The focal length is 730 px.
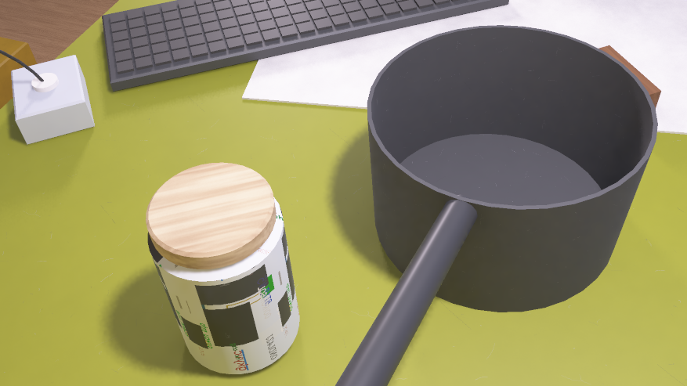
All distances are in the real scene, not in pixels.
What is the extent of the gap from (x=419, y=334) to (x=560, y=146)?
0.225 metres

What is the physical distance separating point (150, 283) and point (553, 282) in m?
0.303

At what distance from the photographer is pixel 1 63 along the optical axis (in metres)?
1.779

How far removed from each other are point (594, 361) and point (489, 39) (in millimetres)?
262

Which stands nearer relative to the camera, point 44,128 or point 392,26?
point 44,128

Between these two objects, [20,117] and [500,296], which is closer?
[500,296]

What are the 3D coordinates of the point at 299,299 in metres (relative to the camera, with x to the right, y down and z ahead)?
(-0.033, 0.080, 0.548)

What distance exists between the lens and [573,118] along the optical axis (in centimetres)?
60.5

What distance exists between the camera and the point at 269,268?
17.37 inches

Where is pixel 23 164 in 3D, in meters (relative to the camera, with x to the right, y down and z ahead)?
(-0.296, -0.026, 0.669)

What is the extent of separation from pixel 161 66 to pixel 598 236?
1.515 feet

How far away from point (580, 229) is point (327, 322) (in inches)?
7.52

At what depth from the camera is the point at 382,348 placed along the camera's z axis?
355 mm

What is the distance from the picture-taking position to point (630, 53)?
0.732 meters

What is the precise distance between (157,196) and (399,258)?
19.4 centimetres

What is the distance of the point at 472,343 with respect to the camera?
1.685 feet

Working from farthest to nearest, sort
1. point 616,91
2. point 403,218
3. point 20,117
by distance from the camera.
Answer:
1. point 20,117
2. point 616,91
3. point 403,218

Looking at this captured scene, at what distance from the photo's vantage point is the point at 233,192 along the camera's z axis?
1.456 feet

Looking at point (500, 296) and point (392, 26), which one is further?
point (392, 26)

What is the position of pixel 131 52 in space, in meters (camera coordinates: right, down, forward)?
(-0.221, -0.147, 0.756)

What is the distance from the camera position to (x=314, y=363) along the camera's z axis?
509 mm

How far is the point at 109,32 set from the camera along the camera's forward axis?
0.784 m

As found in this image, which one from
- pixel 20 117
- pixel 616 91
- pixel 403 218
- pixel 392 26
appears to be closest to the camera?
pixel 403 218
